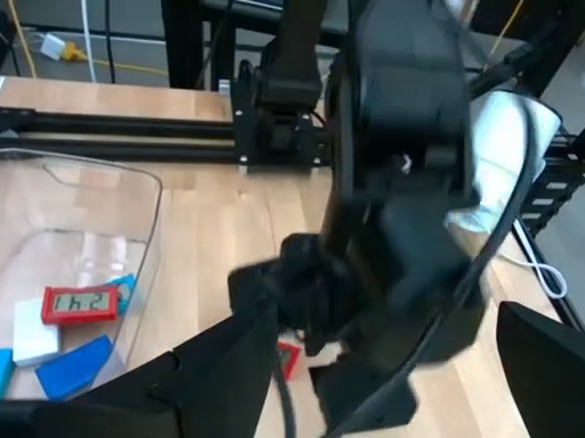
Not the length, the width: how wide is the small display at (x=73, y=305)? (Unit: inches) 1.4 in.
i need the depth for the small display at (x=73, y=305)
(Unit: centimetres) 41.4 cm.
